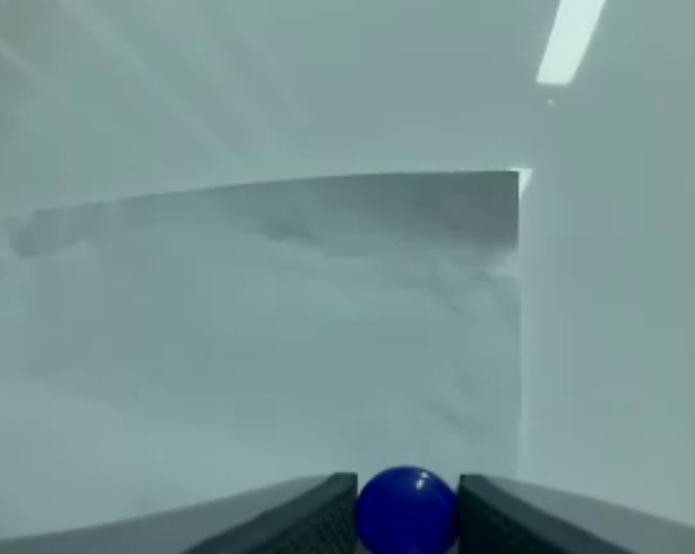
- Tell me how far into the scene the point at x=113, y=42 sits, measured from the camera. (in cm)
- About 18.4 centimetres.
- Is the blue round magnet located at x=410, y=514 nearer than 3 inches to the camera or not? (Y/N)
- N.
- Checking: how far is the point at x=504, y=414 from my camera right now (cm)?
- About 10.1 centimetres.
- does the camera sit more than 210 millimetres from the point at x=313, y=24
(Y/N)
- N.
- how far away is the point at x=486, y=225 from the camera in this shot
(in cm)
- About 11.4 centimetres.
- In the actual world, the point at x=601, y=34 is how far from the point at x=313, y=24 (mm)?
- About 120 millimetres.
